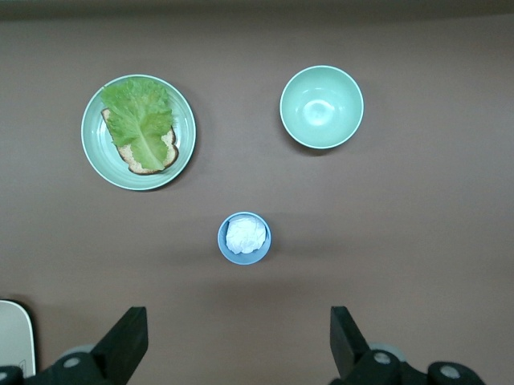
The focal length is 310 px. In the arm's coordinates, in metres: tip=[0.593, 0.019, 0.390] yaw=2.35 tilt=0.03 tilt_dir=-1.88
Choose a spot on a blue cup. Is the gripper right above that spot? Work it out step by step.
Blue cup: pixel (239, 258)
Where the gripper would land: (257, 221)
Offset right in the picture ≈ -0.030 m
Offset up in the picture ≈ -0.062 m
Picture right, in the arm's axes = (cos(yaw), sin(yaw)) = (cos(2.35), sin(2.35)) = (-0.703, 0.711)
Picture up, in the arm's axes = (-sin(yaw), cos(yaw)) = (-0.711, -0.703)
Move = offset right × picture right + offset up × picture up = -0.030 × (-0.703, 0.711) + (-0.062) × (-0.711, -0.703) = (0.065, 0.022) m
Goal = tip + move = (0.593, 0.019) + (0.065, 0.022) = (0.658, 0.041) m
Distance to move = √(0.065² + 0.022²) = 0.069 m
Lined up (within 0.02 m)? 0.069 ≥ 0.02, so no
